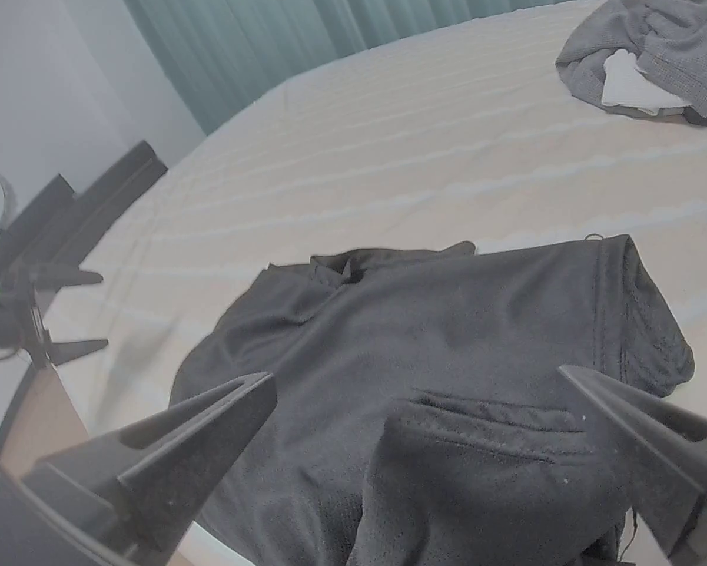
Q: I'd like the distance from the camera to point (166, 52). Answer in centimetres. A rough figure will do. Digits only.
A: 171
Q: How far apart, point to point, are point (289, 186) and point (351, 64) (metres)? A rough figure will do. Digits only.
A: 0.83
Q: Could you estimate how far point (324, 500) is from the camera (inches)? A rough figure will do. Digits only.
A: 6
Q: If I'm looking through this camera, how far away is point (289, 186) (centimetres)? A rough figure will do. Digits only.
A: 43
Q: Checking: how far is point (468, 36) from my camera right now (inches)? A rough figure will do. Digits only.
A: 25
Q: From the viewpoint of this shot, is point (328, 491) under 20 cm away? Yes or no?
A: Yes.
